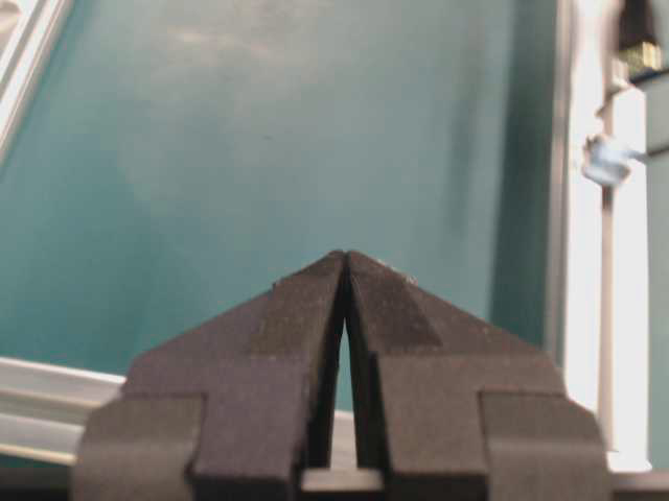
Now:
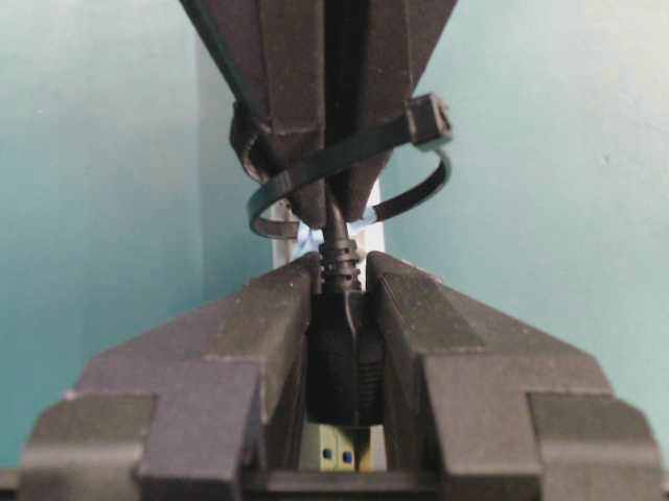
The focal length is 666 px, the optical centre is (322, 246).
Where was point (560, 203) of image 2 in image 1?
out of view
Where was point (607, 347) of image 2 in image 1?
out of view
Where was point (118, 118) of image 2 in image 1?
[451, 87]
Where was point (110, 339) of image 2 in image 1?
[433, 211]
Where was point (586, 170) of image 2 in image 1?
out of view
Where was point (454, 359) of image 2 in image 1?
on the gripper
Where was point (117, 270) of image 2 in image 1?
[442, 172]
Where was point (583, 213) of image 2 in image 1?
out of view
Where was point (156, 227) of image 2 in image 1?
[469, 153]
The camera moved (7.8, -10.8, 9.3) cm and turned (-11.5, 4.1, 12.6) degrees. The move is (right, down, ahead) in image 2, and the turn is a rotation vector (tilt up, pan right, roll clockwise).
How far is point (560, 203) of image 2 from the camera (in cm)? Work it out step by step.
In image 1: out of view, so can't triangulate
Depth ~ 20.9 cm
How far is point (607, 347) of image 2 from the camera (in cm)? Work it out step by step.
In image 1: out of view, so can't triangulate
Depth ~ 20.0 cm
